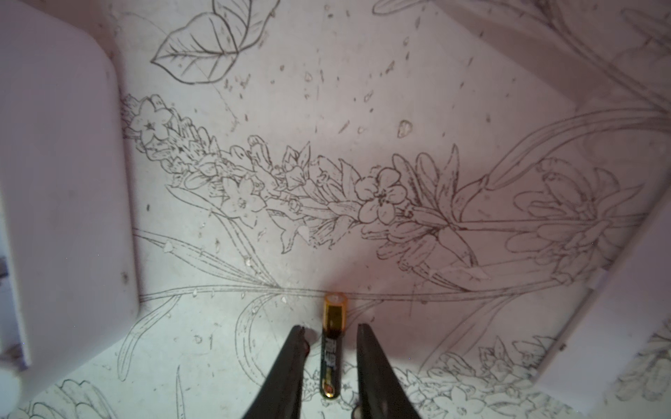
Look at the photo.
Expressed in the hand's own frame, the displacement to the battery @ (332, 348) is 0 cm to the right, 1 cm down and 0 cm forward.
